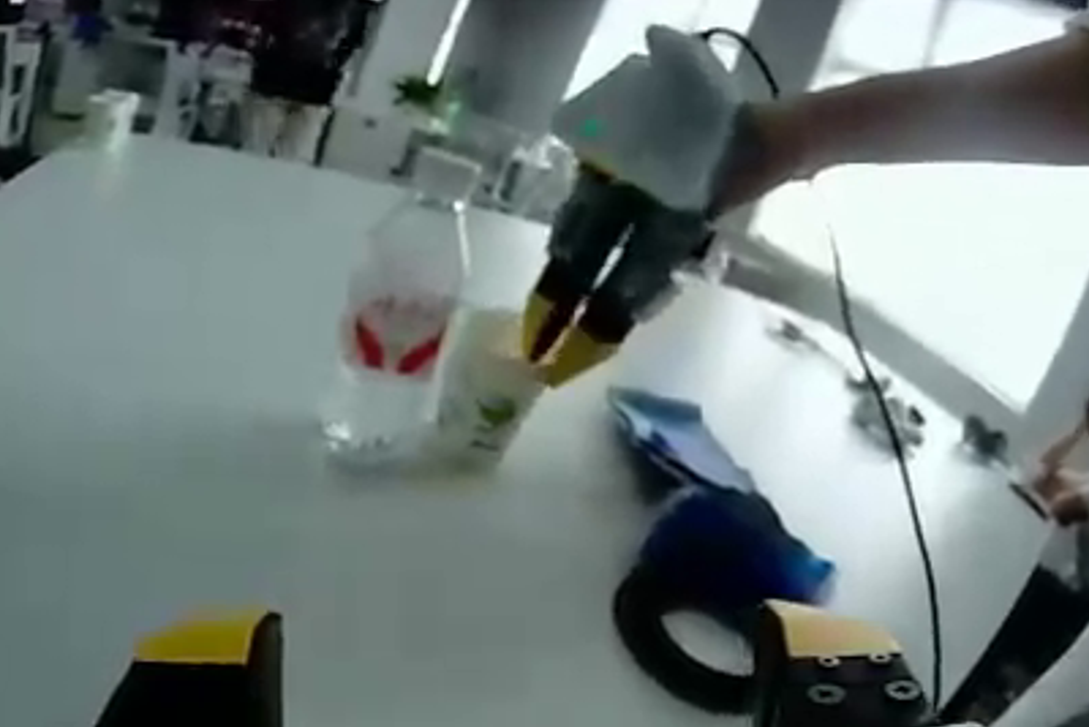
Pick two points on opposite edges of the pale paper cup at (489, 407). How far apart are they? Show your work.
True span: about 9.6 cm
Endpoints: (486, 461), (496, 311)
Span in pixels = sqrt((496 - 486)^2 + (461 - 311)^2) = 150 px
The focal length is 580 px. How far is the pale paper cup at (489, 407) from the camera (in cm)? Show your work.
Depth = focal length * true span / span in pixels = 580 * 9.6 / 150 = 37.1 cm
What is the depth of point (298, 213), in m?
0.72
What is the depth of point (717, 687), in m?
0.24
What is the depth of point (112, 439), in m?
0.26
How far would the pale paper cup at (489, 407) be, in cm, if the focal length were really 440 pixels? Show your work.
Depth = focal length * true span / span in pixels = 440 * 9.6 / 150 = 28.2 cm
